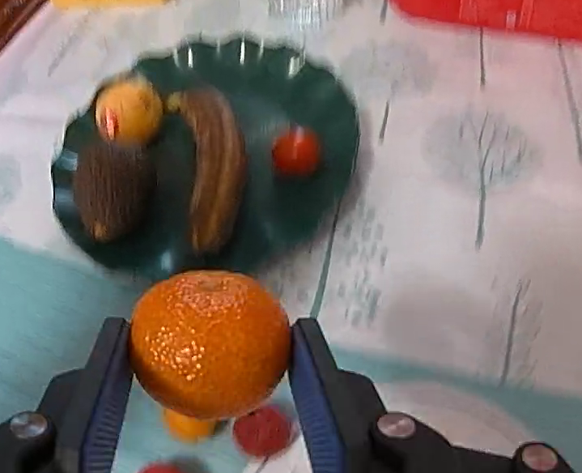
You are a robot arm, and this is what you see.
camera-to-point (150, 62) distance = 41.5 cm
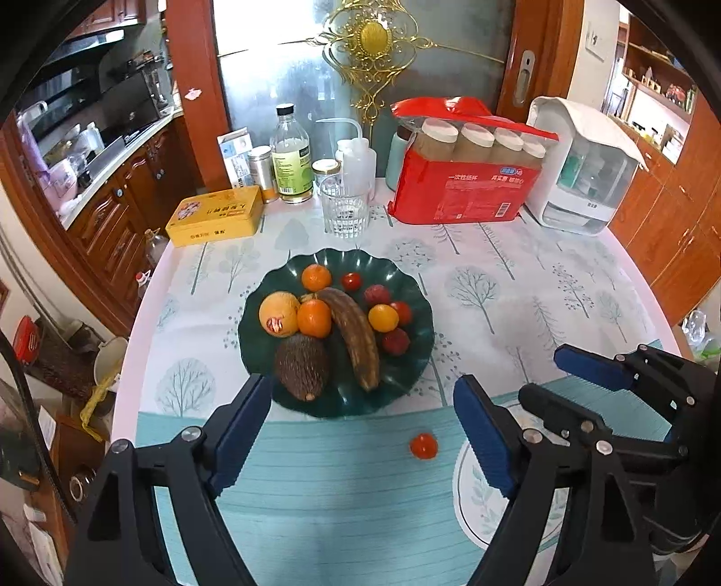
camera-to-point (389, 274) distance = 38.9 cm
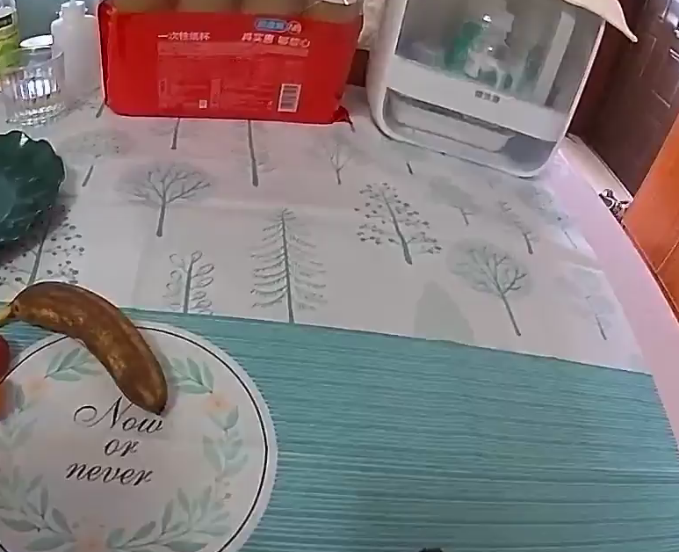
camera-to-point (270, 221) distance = 49.7 cm
